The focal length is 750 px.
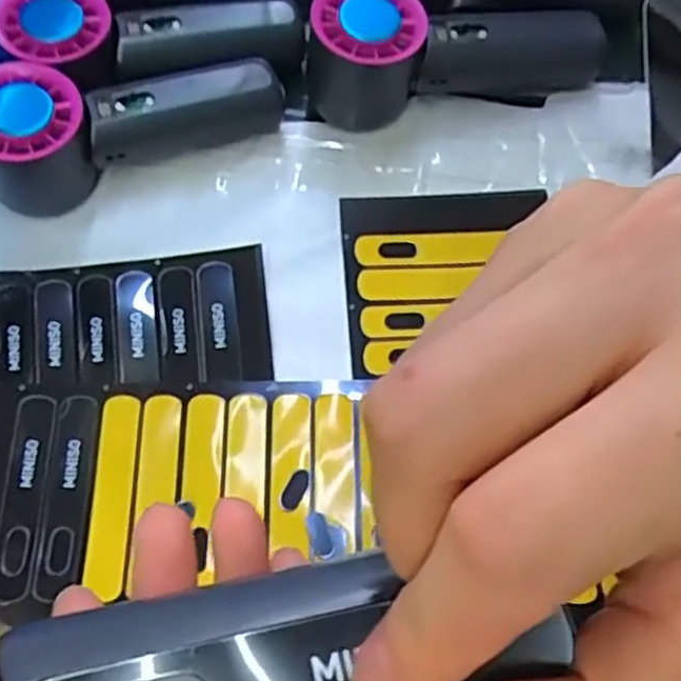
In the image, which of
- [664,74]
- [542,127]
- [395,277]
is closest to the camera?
[395,277]

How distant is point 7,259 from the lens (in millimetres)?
388

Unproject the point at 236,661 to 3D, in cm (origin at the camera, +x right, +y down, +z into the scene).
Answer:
(-2.0, 6.2, 14.0)

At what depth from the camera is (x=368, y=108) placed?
1.401 feet

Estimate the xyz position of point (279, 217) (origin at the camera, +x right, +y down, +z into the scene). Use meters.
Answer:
(-0.032, -0.064, 0.393)

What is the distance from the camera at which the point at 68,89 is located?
0.357 m

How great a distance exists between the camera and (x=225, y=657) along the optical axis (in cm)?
14.1

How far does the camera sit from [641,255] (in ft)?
0.321

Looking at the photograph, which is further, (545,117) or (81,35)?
(545,117)

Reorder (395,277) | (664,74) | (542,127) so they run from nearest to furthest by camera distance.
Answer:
(395,277) → (542,127) → (664,74)

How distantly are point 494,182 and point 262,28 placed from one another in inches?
5.81

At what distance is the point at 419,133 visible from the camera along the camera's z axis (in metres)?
0.405

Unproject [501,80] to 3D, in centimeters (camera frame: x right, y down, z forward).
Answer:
(8.5, -13.8, 40.9)

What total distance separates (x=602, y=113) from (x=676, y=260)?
35.9cm

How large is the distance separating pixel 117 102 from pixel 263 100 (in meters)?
0.074

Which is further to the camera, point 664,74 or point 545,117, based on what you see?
point 664,74

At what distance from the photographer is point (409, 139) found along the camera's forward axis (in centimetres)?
40.3

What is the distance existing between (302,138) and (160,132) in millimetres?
77

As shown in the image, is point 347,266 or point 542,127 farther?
point 542,127

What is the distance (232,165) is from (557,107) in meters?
0.179

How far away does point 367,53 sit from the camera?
365 mm

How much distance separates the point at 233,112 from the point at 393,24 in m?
0.091

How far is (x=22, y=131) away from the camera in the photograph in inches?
13.68
